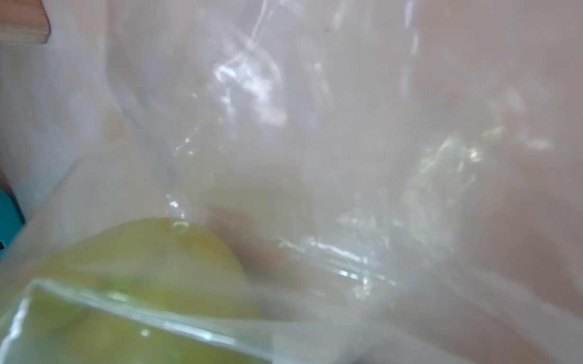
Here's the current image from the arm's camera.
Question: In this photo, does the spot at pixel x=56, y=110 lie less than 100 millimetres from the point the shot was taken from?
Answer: No.

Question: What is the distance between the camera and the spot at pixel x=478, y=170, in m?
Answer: 0.059 metres.

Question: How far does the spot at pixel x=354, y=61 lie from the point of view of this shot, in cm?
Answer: 7.1 centimetres.

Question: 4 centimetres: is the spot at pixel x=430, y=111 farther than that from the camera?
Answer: Yes.

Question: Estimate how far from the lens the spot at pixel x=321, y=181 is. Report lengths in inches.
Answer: 3.3 inches.

